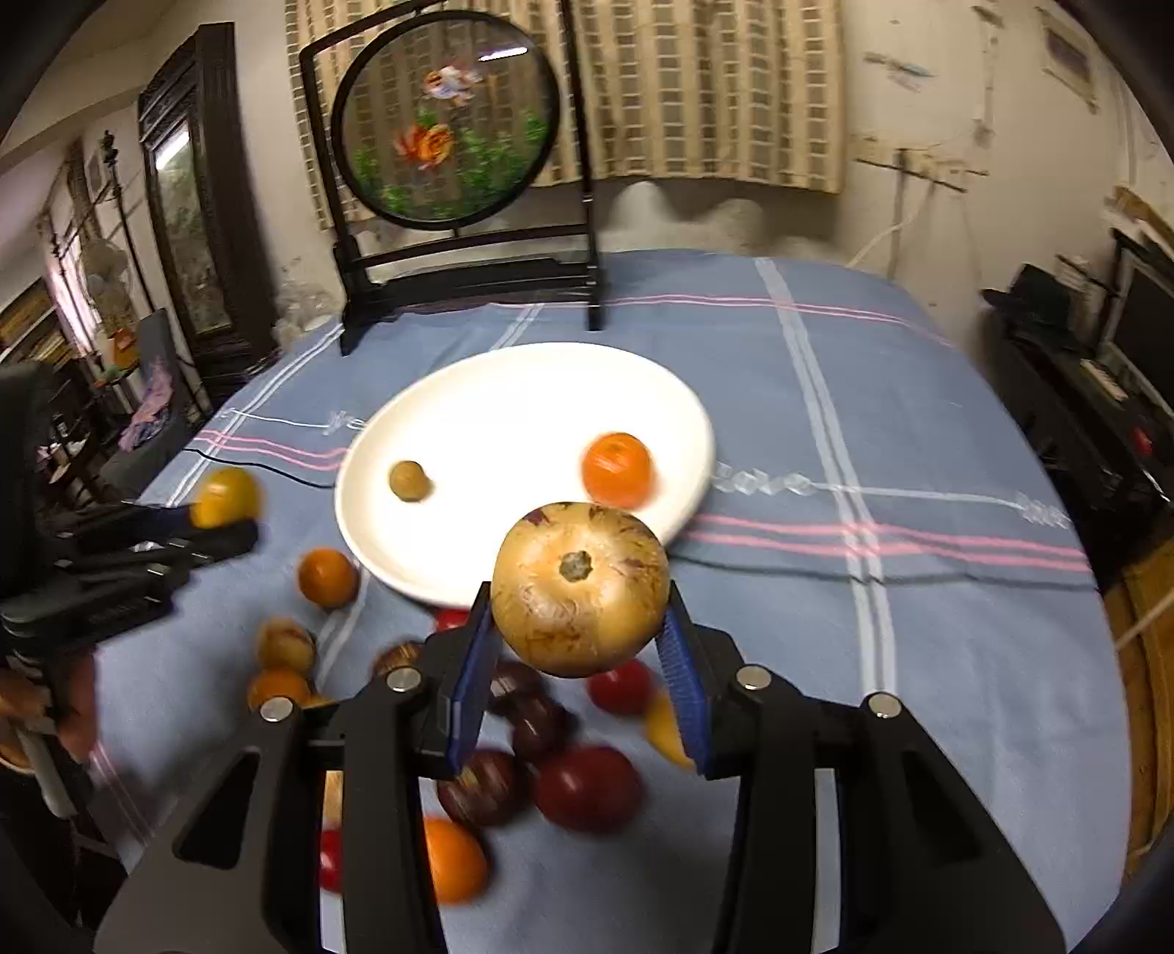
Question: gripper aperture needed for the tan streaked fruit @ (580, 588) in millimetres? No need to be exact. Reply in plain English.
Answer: My estimate is 43 mm.

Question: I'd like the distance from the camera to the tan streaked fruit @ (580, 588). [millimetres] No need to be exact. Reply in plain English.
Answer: Roughly 99 mm.

